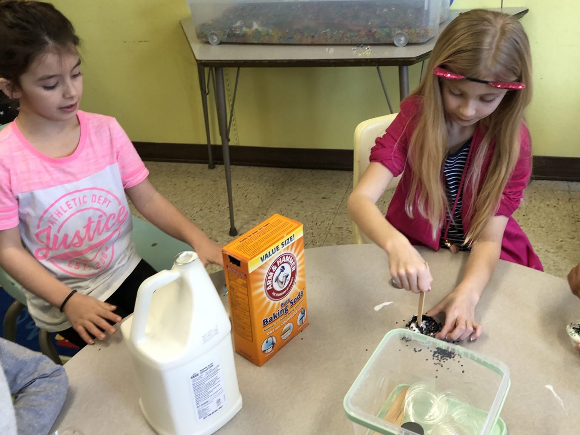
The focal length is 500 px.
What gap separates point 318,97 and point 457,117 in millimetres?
1624

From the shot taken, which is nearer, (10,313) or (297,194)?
(10,313)

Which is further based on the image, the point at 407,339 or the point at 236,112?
the point at 236,112

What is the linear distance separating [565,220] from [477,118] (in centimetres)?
147

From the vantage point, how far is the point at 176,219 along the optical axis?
3.59 ft

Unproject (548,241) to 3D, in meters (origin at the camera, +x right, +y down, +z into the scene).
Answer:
(1.04, 0.10, 2.02)

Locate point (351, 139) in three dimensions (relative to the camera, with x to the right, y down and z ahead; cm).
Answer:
(32, -41, 260)

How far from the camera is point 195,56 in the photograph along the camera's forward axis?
6.42 ft

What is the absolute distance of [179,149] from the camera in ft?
9.63

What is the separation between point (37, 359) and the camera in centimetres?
67

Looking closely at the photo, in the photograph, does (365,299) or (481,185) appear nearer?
(365,299)

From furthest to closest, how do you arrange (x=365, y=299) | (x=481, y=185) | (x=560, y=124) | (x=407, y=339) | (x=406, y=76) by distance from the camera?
(x=560, y=124), (x=406, y=76), (x=481, y=185), (x=365, y=299), (x=407, y=339)

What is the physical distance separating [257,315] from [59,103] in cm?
57

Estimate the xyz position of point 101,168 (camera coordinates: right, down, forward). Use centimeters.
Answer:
(-39, -10, 103)

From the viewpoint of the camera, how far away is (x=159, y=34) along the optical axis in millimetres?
2584

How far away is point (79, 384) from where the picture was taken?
2.27 feet

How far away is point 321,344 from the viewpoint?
0.74m

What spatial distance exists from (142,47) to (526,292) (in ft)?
7.90

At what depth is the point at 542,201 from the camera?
7.48 feet

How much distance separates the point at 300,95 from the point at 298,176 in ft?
1.39

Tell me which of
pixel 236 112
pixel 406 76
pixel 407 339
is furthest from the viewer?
pixel 236 112

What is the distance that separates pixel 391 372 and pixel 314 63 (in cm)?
142

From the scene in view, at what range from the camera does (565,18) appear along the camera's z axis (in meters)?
2.09
